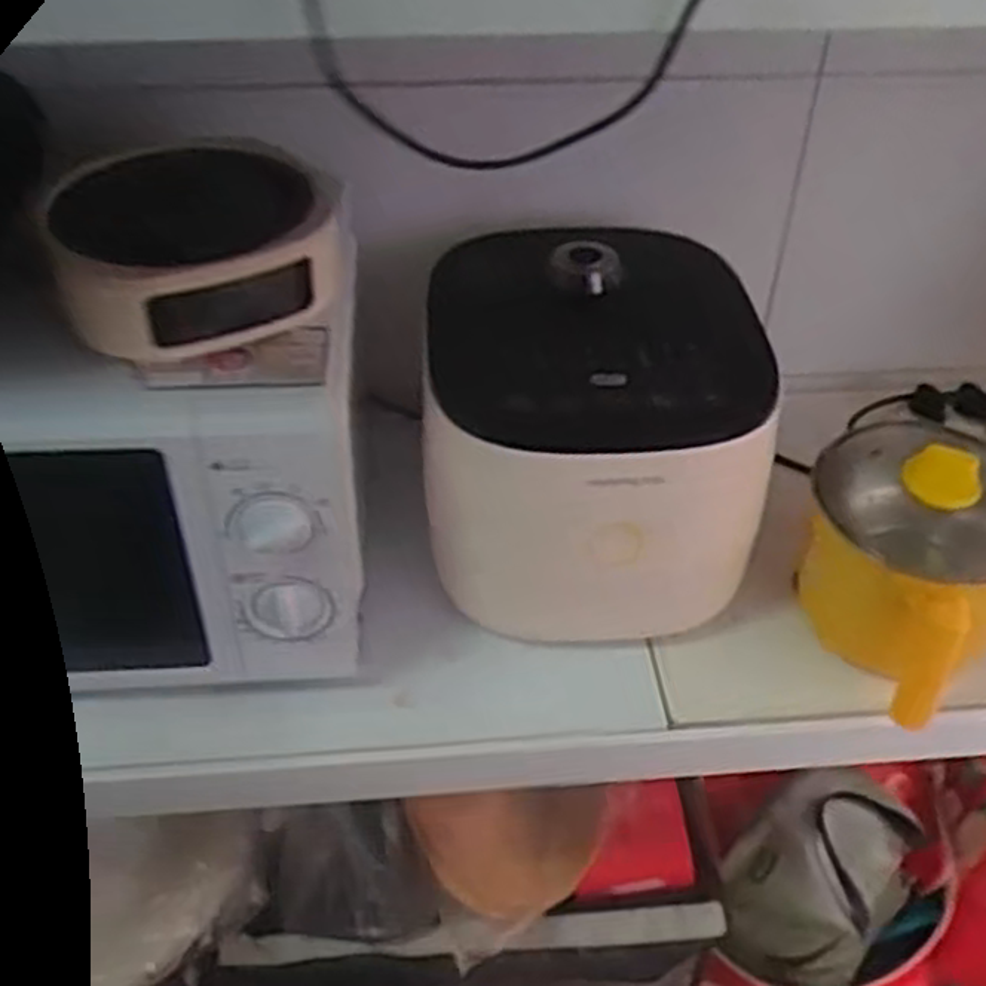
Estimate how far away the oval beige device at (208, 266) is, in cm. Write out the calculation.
Endpoints: (39, 236), (343, 236)
Real size: about 19.5 cm
Size in pixels = 343 - 39 = 304 px
Focal length: about 1050 px
Depth = focal length * real size / size in pixels = 1050 * 19.5 / 304 = 67.4 cm
